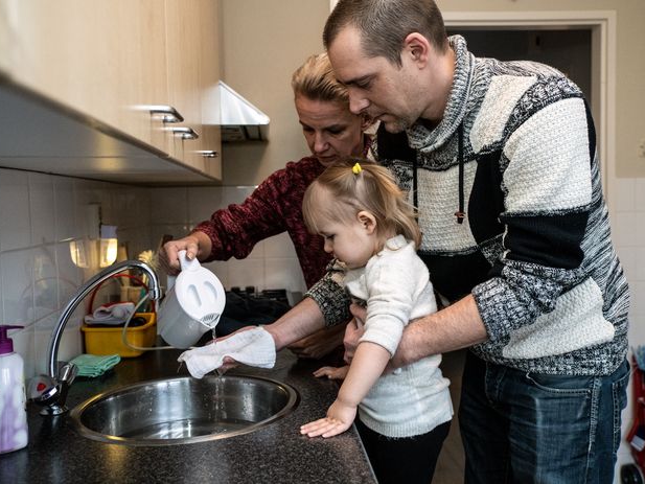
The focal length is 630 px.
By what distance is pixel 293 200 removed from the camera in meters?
1.84

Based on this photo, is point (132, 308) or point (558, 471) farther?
point (132, 308)

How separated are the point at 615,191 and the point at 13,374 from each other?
2.55m

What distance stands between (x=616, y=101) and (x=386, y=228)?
1968 millimetres

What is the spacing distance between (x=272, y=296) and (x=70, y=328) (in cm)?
100

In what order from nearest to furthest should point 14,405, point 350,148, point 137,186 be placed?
point 14,405 → point 350,148 → point 137,186

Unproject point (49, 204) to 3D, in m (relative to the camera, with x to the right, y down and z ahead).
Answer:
(-0.60, -0.08, 1.38)

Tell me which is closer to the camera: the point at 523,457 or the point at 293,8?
the point at 523,457

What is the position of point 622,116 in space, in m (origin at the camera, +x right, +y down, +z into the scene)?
(1.30, -0.55, 2.78)

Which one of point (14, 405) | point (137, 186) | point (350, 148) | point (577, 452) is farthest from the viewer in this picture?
point (137, 186)

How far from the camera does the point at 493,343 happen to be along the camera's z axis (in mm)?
1224

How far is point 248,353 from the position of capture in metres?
1.34

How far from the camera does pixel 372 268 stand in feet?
4.09

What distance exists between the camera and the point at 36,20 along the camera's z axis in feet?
1.49

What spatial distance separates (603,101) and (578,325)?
6.39ft

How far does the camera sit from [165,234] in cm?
256

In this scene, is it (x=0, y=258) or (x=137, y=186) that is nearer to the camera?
(x=0, y=258)

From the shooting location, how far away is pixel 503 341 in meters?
1.21

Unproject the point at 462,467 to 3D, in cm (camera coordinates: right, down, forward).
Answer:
(56, 91, 255)

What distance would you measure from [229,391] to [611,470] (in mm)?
793

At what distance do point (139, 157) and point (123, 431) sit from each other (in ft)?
2.02

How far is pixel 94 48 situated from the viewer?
62cm

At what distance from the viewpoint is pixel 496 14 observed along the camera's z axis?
8.83 feet
